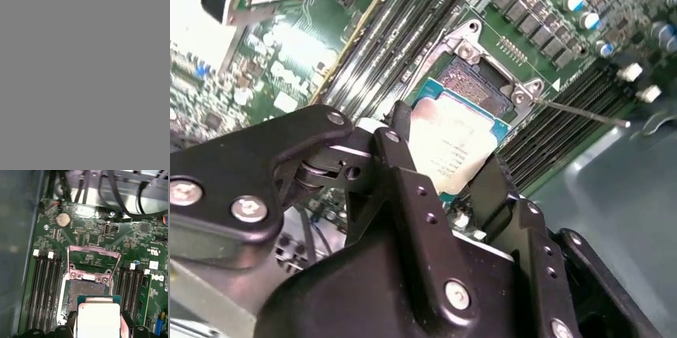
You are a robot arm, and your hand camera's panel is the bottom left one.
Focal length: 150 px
1. Depth to the chip at (96, 318), please. I need it in centimeters. Tell me briefly.
Around 14.8 cm.
2. Find the distance between the spot at (104, 336) and the camera. I need it in centimeters. Answer in a sentence.
I'd say 14.8 cm.
3. Tell me how far into the scene the spot at (95, 230) sits, measured from the camera. I need it in centimeters. Tell me briefly.
Looks like 22.4 cm.
